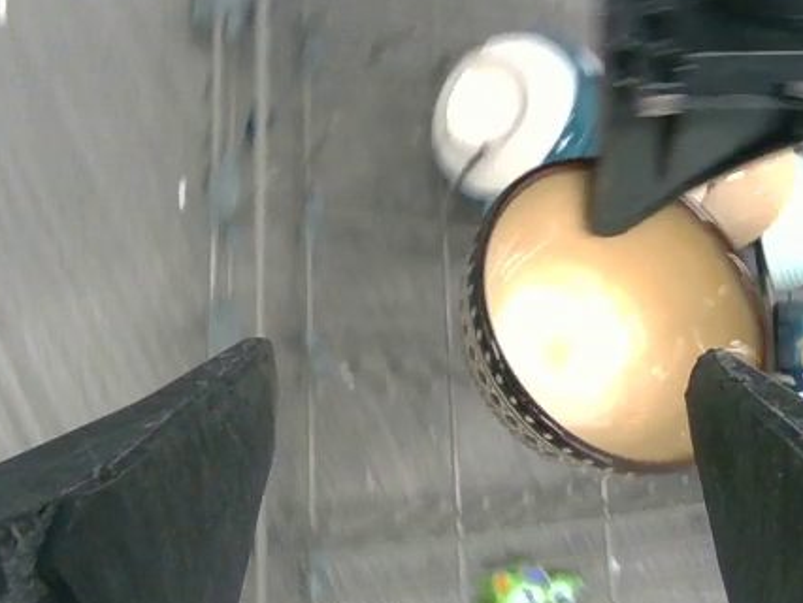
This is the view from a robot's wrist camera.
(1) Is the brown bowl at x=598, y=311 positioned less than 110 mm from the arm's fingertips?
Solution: no
